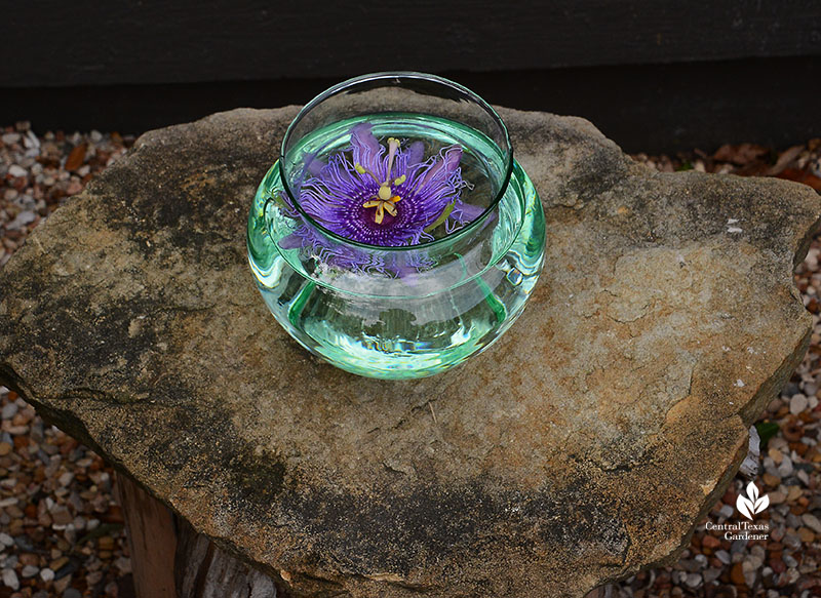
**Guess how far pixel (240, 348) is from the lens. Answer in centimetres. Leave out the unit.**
65.2

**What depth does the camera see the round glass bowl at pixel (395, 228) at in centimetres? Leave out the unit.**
59.7

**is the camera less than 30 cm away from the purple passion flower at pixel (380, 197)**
no

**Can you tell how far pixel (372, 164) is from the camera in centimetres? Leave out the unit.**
62.2

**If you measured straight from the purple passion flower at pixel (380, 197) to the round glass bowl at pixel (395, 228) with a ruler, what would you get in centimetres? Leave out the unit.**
1.4

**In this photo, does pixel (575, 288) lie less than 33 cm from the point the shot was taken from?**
no

